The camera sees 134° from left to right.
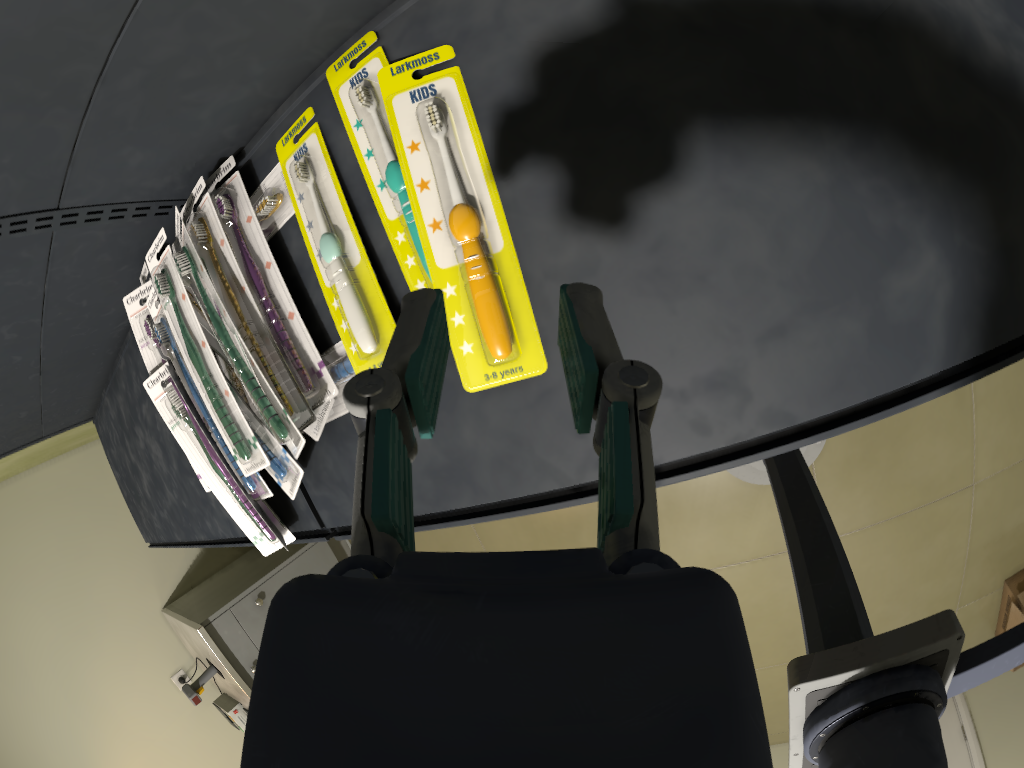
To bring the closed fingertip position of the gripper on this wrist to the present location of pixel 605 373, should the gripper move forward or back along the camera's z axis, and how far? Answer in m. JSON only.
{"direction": "back", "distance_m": 0.032}

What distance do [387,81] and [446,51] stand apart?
1.60 inches

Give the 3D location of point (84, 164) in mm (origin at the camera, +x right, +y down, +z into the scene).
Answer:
(-314, -161, 179)

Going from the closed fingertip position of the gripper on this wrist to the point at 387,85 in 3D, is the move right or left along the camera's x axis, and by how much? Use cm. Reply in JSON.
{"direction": "left", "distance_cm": 7.4}

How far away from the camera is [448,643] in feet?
0.156

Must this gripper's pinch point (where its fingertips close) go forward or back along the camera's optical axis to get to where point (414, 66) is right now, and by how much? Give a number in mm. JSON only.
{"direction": "forward", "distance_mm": 78}

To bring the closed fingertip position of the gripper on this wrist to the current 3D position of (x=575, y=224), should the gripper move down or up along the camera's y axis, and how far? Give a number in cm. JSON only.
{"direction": "up", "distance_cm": 7.1}

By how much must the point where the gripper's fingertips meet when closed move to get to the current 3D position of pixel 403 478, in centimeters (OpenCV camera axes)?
(-2.3, 3.6, -3.6)

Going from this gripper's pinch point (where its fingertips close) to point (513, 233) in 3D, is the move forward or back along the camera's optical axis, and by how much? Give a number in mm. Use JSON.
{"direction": "forward", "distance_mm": 96}

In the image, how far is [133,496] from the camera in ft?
2.350

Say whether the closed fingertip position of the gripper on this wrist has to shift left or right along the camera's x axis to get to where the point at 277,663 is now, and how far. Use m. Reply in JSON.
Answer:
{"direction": "left", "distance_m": 0.028}

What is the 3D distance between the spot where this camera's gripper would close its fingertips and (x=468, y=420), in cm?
14.8

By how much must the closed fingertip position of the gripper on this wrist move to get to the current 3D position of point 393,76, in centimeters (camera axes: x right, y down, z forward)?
(-7.0, -17.6, 8.0)

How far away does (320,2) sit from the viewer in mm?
183

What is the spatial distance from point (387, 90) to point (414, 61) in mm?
25

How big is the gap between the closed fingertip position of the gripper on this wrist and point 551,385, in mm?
117

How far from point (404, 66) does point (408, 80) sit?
0.038ft

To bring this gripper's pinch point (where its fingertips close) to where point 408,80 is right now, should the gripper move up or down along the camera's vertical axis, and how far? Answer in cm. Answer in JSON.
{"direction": "up", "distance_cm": 17.1}

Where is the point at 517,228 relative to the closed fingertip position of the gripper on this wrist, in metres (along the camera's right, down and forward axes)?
(0.006, -0.072, 0.095)

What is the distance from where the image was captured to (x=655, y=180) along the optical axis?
0.195 meters
